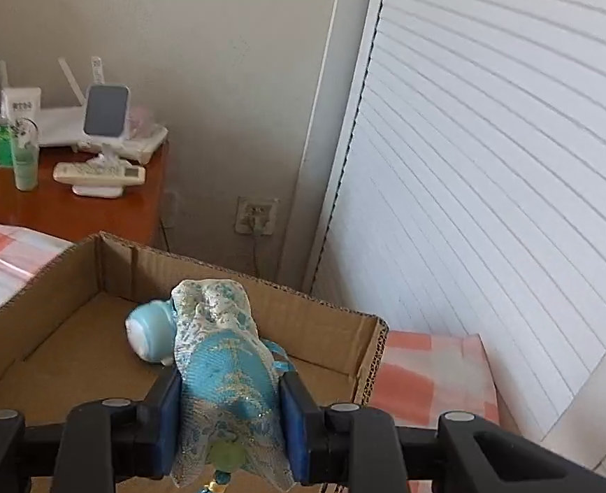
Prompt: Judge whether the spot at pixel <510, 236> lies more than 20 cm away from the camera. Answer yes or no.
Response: Yes

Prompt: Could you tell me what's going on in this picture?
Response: A black gripper holds a shiny blue and white pouch over an open cardboard box, with a reddish-brown table of small items and a white slatted surface behind it.

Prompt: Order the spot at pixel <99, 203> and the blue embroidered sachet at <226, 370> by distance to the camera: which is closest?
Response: The blue embroidered sachet at <226, 370>

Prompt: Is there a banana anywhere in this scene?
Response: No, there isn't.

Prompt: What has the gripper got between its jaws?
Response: A blue and white embroidered pouch

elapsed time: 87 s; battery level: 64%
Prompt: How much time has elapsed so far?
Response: 87 seconds have elapsed.

